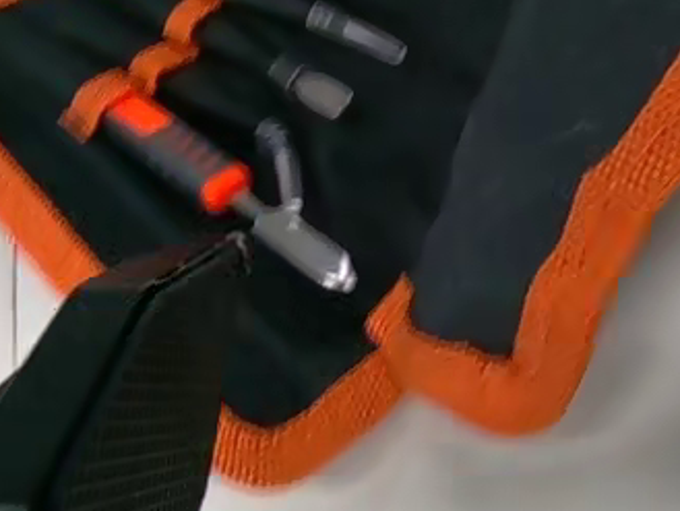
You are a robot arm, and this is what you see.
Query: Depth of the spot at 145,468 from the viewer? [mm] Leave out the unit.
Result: 75
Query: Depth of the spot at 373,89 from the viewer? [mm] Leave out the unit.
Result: 155
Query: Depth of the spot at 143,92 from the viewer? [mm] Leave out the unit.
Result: 185
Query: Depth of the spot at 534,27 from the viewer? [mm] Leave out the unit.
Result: 128
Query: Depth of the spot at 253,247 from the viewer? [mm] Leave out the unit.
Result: 159
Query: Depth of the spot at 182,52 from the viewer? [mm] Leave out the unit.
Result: 189
